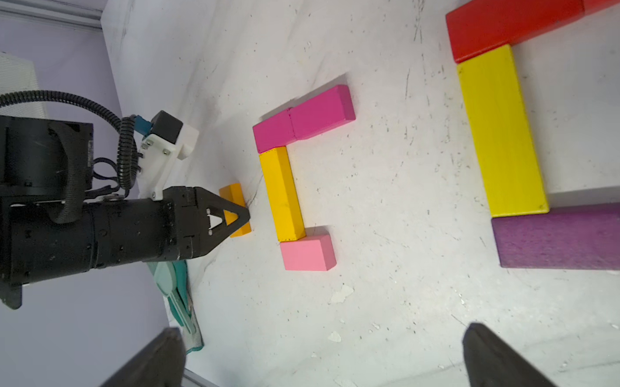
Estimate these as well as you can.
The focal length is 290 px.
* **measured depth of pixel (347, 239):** 27.9 centimetres
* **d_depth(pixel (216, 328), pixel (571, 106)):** 34.8 centimetres
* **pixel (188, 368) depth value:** 61.7 centimetres
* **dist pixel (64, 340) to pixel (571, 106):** 80.3 centimetres
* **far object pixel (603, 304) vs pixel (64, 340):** Pixel (64, 340)
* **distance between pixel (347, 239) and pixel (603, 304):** 17.5 centimetres
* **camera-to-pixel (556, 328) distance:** 17.8 centimetres
